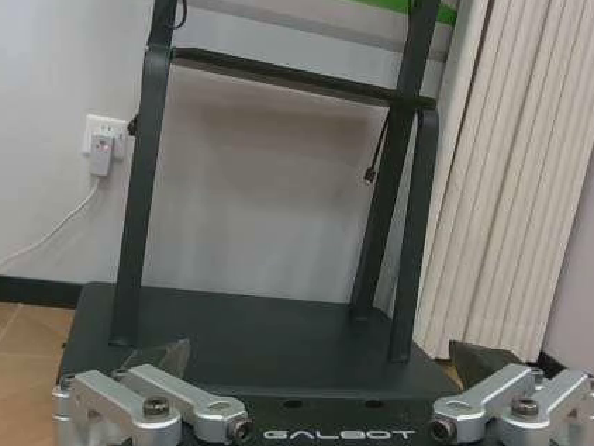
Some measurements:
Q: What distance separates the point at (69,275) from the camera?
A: around 1213 mm
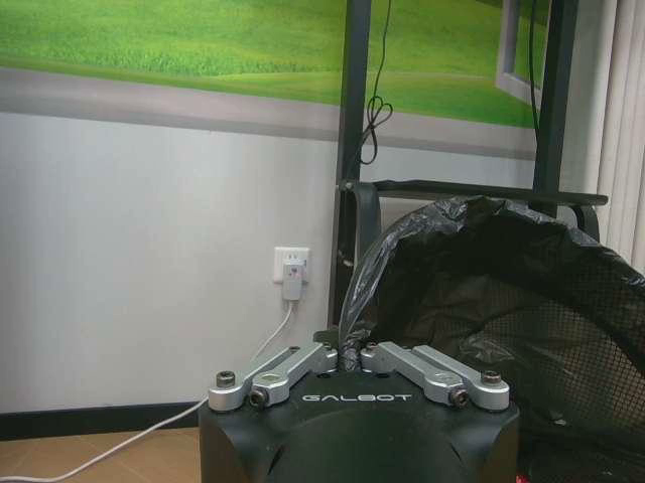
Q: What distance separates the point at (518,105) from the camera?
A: around 1047 mm
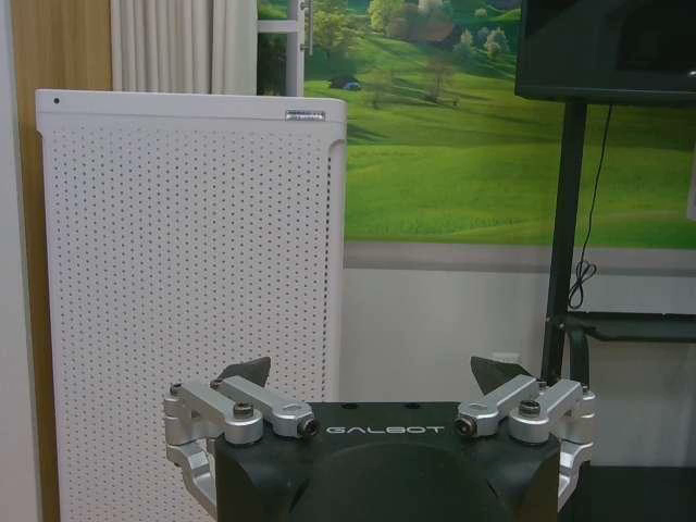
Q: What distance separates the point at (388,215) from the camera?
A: around 1294 mm
